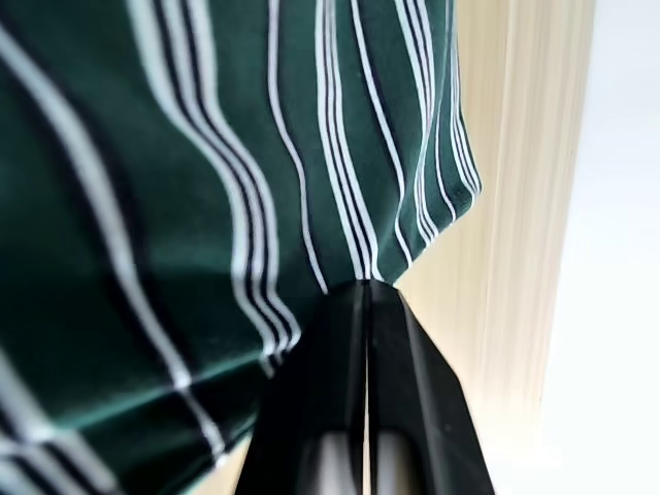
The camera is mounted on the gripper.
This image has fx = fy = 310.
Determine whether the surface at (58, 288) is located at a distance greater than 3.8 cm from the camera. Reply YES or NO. YES
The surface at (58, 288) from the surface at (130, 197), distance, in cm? ~2.4 cm
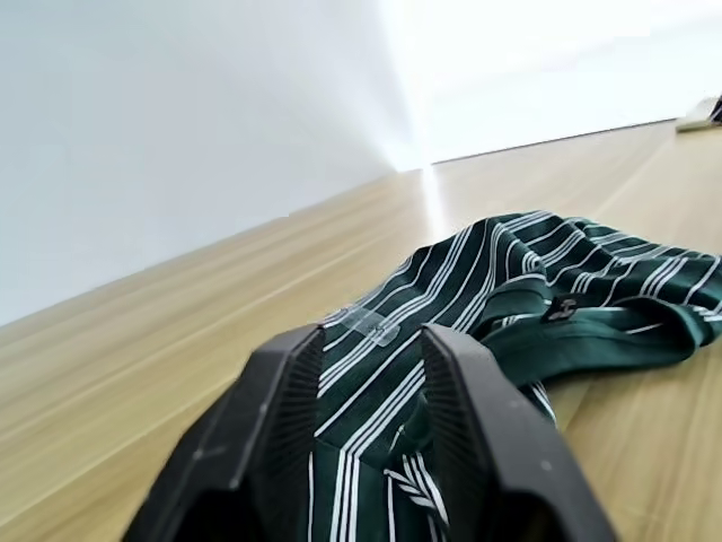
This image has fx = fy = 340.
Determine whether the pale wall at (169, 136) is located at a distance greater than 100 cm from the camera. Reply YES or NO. NO
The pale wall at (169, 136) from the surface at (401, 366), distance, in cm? ~62.9 cm
